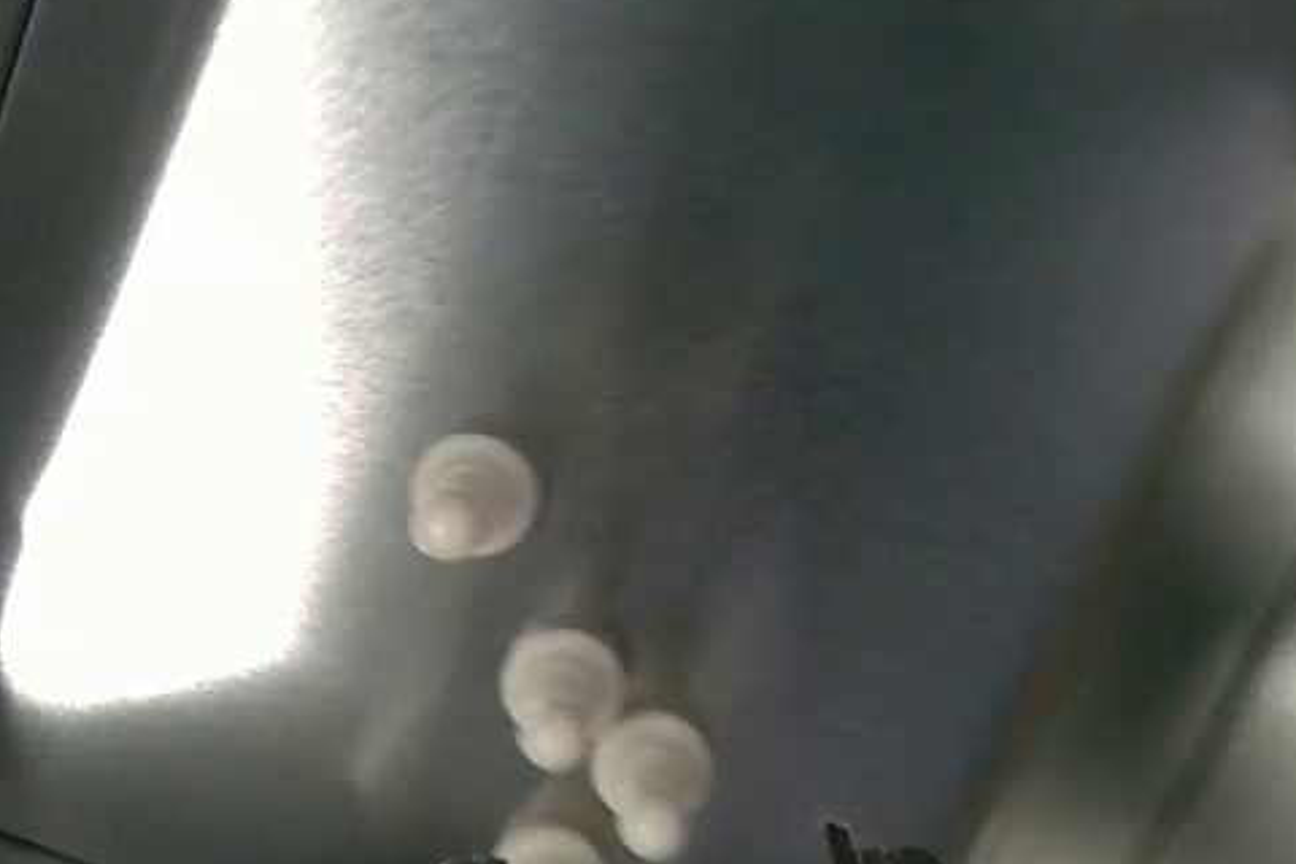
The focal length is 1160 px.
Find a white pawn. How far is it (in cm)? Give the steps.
Location: (654, 762)
Opposite edges: (626, 717), (688, 840)
Span in pixels = sqrt((688 - 626)**2 + (840 - 717)**2) = 138 px
Physical span ~ 2.0 cm
Depth = focal length * physical span / span in pixels = 1160 * 2.0 / 138 = 16.8 cm
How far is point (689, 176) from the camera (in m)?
0.148
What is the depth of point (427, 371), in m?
0.153
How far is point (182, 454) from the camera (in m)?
0.154
